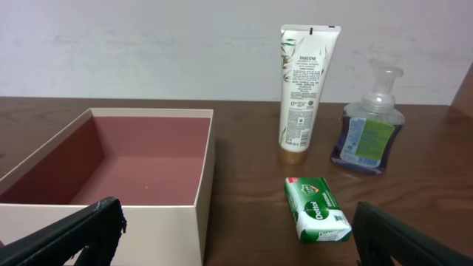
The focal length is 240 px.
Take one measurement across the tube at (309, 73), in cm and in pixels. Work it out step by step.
Physical span ≈ 17.8 cm
Edge pixels: (308, 145), (310, 25)
Span in pixels = √((310 − 308)² + (145 − 25)²) = 120 px
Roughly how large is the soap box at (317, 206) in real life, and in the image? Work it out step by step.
Physical span ≈ 8.3 cm
Edge pixels: (309, 178), (327, 241)
Span in pixels = √((327 − 309)² + (241 − 178)²) = 66 px
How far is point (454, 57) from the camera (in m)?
0.567
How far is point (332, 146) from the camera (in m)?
0.445
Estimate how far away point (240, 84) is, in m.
0.606
